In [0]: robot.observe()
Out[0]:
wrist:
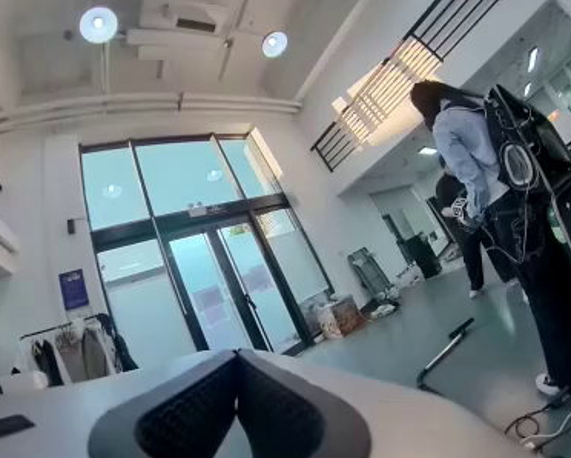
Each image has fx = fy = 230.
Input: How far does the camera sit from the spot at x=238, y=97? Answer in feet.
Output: around 14.5 ft
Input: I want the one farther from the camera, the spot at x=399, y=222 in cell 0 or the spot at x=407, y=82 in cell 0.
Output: the spot at x=399, y=222 in cell 0
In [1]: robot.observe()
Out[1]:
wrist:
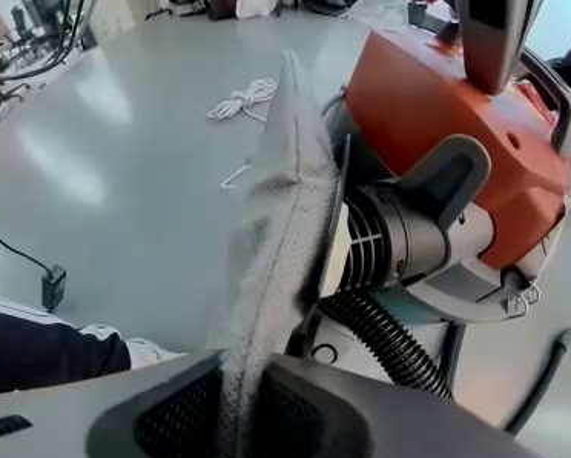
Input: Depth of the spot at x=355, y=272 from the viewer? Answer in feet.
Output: around 0.5 ft
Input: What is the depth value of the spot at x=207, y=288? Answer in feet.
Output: around 1.5 ft
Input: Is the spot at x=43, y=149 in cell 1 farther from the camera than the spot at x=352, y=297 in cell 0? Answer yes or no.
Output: no
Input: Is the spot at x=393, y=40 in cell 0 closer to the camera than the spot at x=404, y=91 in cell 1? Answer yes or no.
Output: no
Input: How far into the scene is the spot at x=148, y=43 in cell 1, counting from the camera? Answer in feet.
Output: around 3.6 ft
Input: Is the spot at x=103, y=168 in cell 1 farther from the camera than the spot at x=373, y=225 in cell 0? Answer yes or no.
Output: no
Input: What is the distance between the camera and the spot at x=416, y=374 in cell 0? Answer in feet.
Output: around 5.1 ft
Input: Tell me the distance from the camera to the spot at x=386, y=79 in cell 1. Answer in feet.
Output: around 0.5 ft
